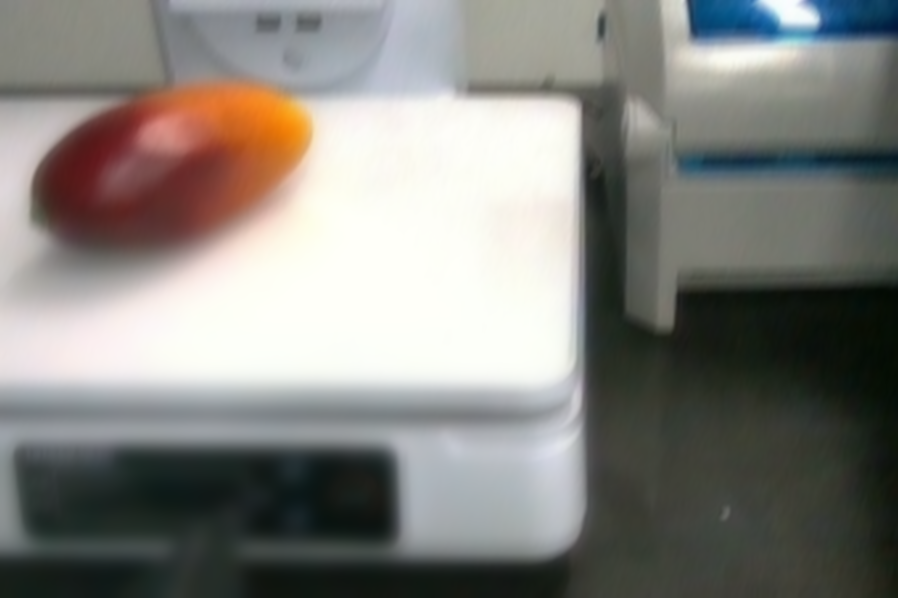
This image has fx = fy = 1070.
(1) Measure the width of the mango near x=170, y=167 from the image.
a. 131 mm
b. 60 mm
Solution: b.
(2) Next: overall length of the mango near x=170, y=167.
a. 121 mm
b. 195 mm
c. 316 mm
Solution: a.
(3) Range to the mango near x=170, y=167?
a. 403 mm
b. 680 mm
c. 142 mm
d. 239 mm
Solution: a.
